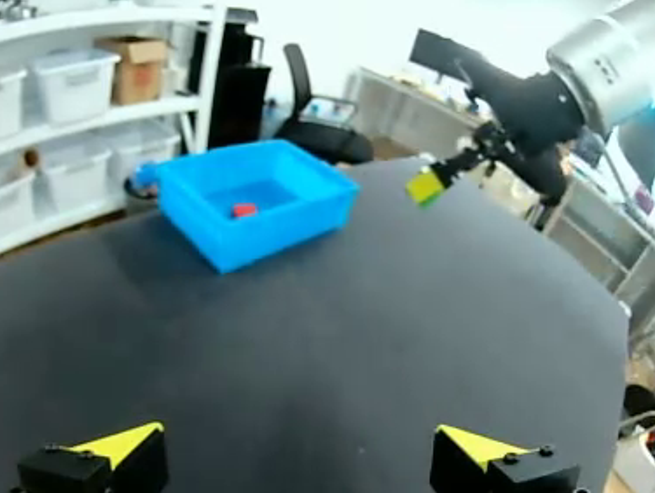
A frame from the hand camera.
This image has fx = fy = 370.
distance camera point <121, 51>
1108 millimetres
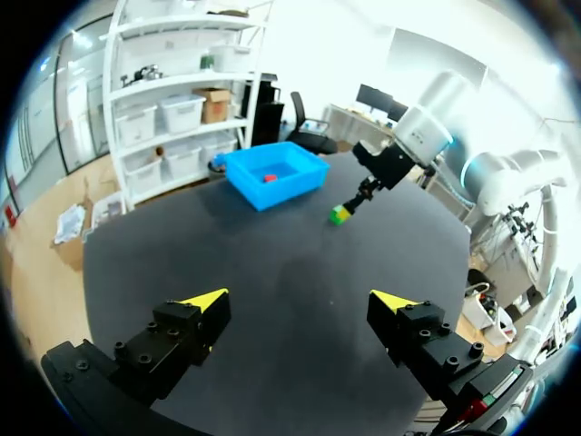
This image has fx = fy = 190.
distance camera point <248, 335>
231 millimetres
